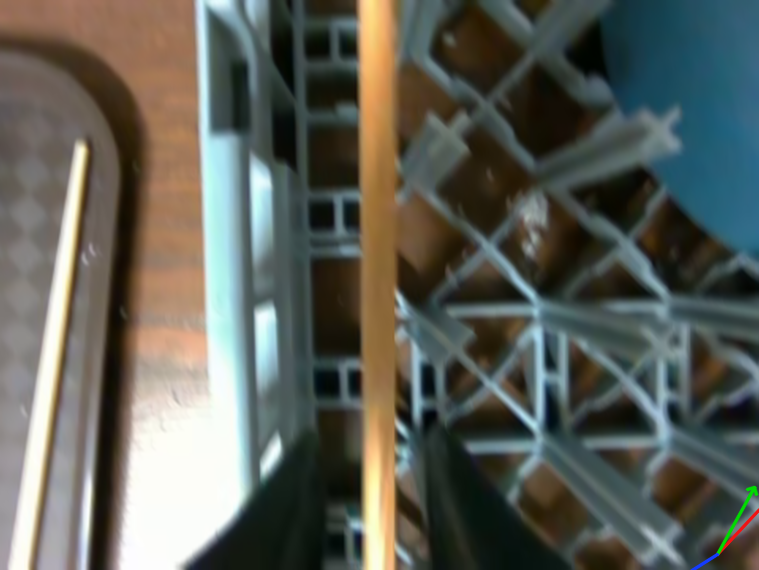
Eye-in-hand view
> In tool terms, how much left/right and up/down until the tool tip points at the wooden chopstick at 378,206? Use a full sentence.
Getting the TCP in line with the wooden chopstick at 378,206 takes 0.2 cm to the right and 4.7 cm up.
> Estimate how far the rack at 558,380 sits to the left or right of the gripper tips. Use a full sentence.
To line the gripper up with the rack at 558,380, it needs to move 7.8 cm to the right.
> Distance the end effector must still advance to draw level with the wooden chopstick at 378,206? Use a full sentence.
The forward offset of the wooden chopstick at 378,206 from the gripper's fingertips along the tool axis is 1.1 cm.
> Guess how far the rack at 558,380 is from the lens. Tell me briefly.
The depth of the rack at 558,380 is 20.7 cm.
